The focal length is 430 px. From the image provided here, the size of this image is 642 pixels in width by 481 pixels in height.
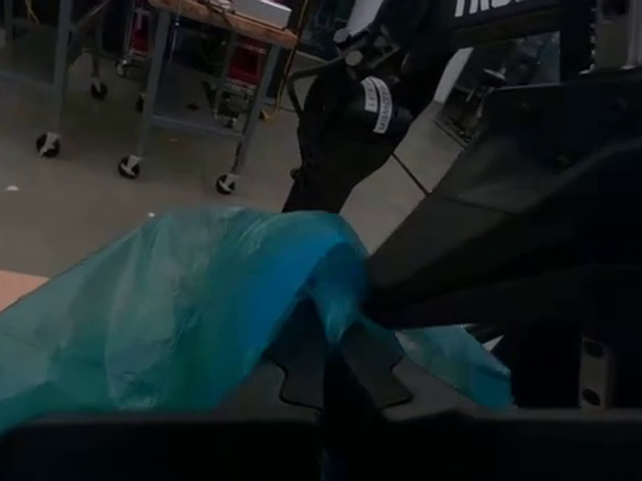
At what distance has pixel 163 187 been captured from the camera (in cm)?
242.2

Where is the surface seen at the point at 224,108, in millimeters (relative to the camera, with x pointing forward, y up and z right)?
(3049, 939, -695)

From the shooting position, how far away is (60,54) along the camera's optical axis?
7.028ft

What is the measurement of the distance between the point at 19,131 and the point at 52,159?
0.339 meters

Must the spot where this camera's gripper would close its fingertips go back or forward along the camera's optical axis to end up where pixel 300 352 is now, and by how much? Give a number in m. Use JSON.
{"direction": "back", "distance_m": 0.035}

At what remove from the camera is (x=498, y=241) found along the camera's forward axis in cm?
11.0

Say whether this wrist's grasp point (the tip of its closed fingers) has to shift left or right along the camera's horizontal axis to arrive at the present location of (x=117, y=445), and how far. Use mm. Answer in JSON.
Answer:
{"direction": "left", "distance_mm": 18}

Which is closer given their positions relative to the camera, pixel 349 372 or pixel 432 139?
pixel 349 372

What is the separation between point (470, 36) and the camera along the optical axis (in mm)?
305

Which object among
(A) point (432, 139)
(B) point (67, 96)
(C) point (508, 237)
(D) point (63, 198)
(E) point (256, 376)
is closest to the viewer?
(E) point (256, 376)

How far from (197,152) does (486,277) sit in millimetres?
3016

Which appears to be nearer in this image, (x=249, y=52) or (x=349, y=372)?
(x=349, y=372)

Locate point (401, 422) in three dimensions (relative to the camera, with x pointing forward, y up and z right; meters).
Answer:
(0.055, -0.023, 0.010)

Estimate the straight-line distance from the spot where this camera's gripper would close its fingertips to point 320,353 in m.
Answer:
0.034

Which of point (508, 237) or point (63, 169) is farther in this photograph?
point (63, 169)

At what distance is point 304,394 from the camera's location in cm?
6.1

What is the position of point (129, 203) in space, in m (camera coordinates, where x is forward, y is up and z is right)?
(2.177, 0.191, -1.000)

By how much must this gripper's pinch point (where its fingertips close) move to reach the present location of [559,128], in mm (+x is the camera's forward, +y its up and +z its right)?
(23, 53, 69)

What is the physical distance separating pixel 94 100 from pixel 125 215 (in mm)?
1462

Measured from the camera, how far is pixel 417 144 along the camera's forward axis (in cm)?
498.7

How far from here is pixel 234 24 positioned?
2111mm

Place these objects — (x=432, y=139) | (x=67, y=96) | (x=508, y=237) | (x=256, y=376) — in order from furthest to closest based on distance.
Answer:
(x=432, y=139)
(x=67, y=96)
(x=508, y=237)
(x=256, y=376)

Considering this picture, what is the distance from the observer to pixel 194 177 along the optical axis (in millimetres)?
2654

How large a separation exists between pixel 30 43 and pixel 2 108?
461mm

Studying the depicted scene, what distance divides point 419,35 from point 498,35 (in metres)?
0.071

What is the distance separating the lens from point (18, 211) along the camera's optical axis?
1813 mm

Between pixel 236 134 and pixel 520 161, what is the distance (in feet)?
8.648
